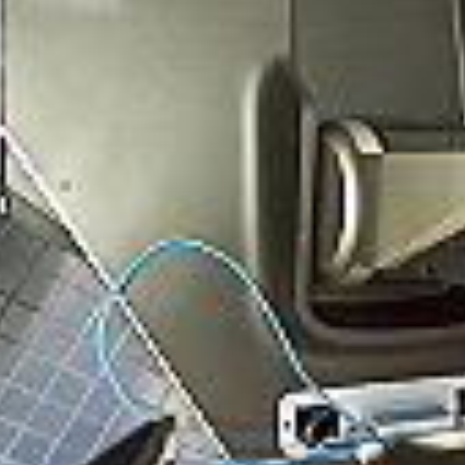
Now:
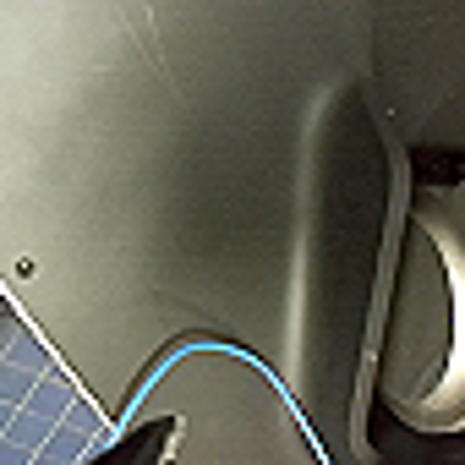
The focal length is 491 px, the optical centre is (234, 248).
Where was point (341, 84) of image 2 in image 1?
[270, 63]
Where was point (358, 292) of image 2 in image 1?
[290, 193]
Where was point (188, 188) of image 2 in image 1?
[172, 131]
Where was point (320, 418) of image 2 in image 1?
[275, 300]
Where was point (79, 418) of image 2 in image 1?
[92, 405]
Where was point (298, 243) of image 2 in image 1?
[249, 168]
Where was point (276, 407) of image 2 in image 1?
[243, 294]
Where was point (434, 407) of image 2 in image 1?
[343, 256]
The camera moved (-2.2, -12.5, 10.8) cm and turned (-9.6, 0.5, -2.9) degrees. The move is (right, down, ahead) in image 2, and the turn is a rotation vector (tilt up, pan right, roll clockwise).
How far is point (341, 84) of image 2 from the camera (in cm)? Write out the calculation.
In image 1: (270, 63)
Lens distortion: small
Without the rotation = (270, 63) rotated by (9.6, -0.5, 2.9) degrees = (281, -36)
Shift in y = -36 - 84 = -120 px
Pixels from centre = -36 - 248 = -284 px
Depth = (focal length * move down - pixels from centre * move ahead) / shift = (491 * (-12.5) - (-284) * 10.8) / (-120) = (-6137.5 - (-3067.2)) / (-120) = -3070.3 / (-120) = 25.6 cm
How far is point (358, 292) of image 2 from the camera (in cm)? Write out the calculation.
In image 1: (290, 193)
Lens distortion: small
Without the rotation = (290, 193) rotated by (9.6, -0.5, 2.9) degrees = (292, 110)
Shift in y = 110 - 292 = -182 px
Pixels from centre = 110 - 248 = -138 px
Depth = (focal length * move down - pixels from centre * move ahead) / shift = (491 * (-12.5) - (-138) * 10.8) / (-182) = (-6137.5 - (-1490.4)) / (-182) = -4647.1 / (-182) = 25.5 cm
